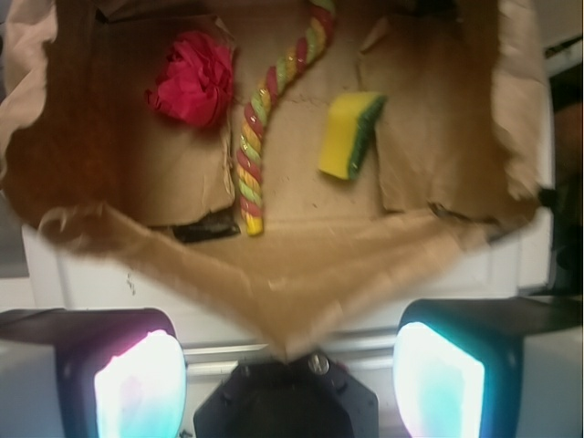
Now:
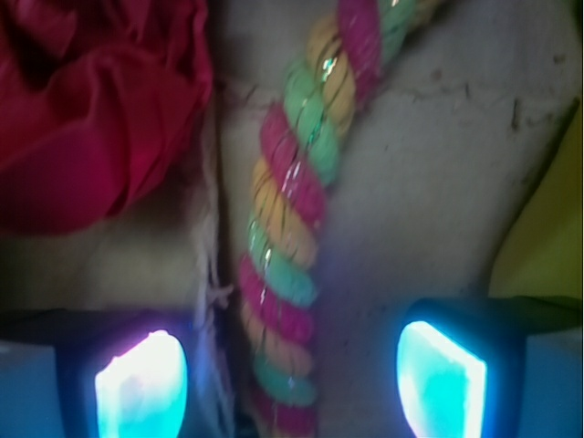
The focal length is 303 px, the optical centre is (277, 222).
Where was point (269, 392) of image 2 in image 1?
[246, 196]
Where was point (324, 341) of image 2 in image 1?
[265, 186]
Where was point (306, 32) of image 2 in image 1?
[258, 82]
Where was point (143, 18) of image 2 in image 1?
[219, 78]
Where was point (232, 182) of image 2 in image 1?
[234, 127]
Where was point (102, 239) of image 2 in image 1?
[188, 146]
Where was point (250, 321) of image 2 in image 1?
[240, 169]
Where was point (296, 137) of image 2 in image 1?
[254, 111]
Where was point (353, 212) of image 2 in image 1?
[274, 139]
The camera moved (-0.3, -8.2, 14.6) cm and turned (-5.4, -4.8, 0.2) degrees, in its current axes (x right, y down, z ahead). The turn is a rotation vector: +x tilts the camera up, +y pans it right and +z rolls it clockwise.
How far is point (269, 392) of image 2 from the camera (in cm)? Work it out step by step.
In image 1: (246, 196)
Lens distortion: small
Without the rotation = (246, 196) rotated by (5.4, 4.8, -0.2) degrees = (271, 167)
Shift in y = 167 − 392 = -225 px
Pixels from centre = 167 − 222 = -55 px
Depth = (focal length × move down − pixels from centre × move ahead) / shift = (303 × (-8.2) − (-55) × 14.6) / (-225) = (-2484.6 − (-803)) / (-225) = -1681.6 / (-225) = 7.5 cm
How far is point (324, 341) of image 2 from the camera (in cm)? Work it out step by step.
In image 1: (265, 186)
Lens distortion: small
Without the rotation = (265, 186) rotated by (5.4, 4.8, -0.2) degrees = (290, 157)
Shift in y = 157 − 341 = -184 px
Pixels from centre = 157 − 222 = -65 px
Depth = (focal length × move down − pixels from centre × move ahead) / shift = (303 × (-8.2) − (-65) × 14.6) / (-184) = (-2484.6 − (-949)) / (-184) = -1535.6 / (-184) = 8.3 cm
